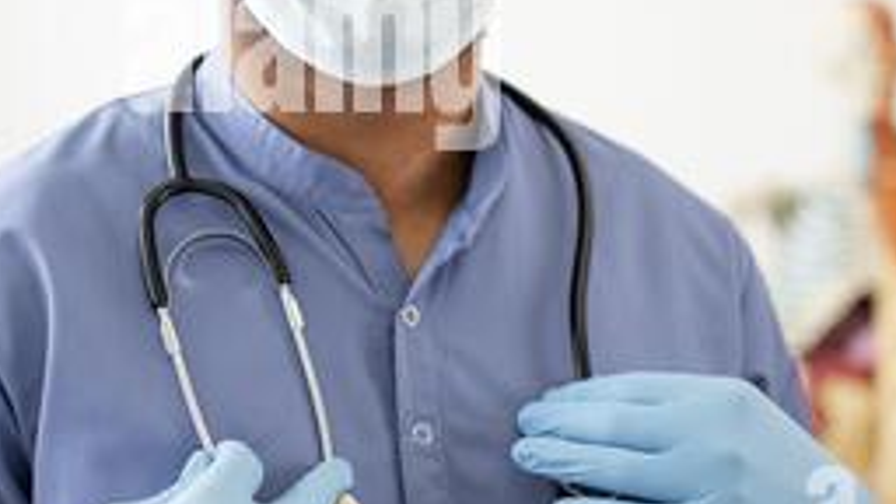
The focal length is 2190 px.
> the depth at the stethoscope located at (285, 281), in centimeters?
Approx. 116.2 cm
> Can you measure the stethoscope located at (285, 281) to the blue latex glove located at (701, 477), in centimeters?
Approx. 24.6 cm
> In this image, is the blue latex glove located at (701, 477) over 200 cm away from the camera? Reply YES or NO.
NO
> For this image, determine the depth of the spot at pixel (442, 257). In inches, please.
Approx. 47.3 in
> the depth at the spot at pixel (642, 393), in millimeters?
Approx. 1174 mm
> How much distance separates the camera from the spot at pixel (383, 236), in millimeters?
Approx. 1205 mm
